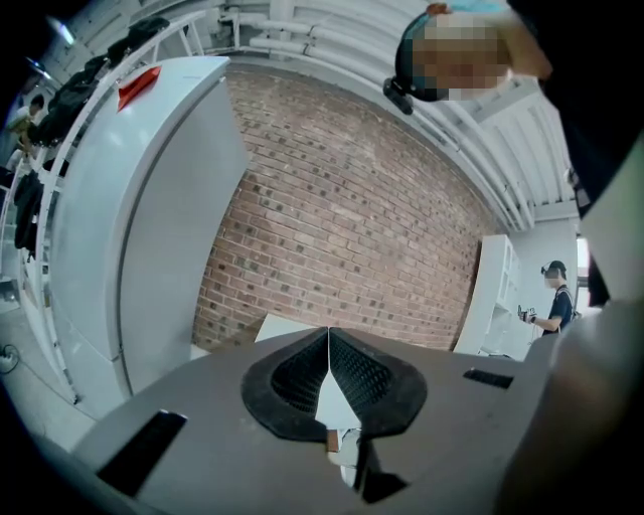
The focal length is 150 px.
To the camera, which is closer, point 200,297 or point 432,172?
point 200,297

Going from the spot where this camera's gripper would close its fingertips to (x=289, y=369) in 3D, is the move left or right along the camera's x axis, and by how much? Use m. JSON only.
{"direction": "left", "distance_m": 0.027}

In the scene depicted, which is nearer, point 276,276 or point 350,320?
point 276,276

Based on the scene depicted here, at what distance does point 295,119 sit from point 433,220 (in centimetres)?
124.0

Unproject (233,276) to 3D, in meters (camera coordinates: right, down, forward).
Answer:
(-0.489, 0.111, 0.737)

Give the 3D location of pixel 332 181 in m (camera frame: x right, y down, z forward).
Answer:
(0.042, -0.440, 0.851)

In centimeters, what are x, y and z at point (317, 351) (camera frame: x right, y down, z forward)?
(-0.5, 6.5, 9.2)

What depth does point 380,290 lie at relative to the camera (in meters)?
0.929

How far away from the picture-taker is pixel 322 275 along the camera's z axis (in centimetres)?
84.5

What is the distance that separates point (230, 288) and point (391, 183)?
1.198m

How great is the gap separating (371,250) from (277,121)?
103.8 cm

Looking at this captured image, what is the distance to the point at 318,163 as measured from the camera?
83.0 cm

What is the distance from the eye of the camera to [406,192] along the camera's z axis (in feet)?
3.194

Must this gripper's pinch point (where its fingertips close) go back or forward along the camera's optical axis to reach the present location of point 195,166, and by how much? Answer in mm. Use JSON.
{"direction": "forward", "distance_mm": 231}

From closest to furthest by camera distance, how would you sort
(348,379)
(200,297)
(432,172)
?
(348,379), (200,297), (432,172)

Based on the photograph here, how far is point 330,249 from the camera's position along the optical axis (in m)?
0.853

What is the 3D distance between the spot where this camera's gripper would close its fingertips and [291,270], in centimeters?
72.3

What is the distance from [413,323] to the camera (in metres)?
0.998

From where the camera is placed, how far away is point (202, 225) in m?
0.513

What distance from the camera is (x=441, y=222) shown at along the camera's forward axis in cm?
105.9

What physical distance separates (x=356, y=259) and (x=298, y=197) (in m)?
0.487

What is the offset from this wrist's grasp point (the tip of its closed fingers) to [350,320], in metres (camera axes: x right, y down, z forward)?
(0.146, 0.347, 0.775)

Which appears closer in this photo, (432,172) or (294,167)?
(294,167)

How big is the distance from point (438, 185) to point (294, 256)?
1.309 m

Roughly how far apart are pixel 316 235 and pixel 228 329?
2.404 ft

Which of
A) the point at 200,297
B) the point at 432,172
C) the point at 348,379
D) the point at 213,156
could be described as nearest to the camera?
the point at 348,379

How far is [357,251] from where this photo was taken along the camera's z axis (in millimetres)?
890
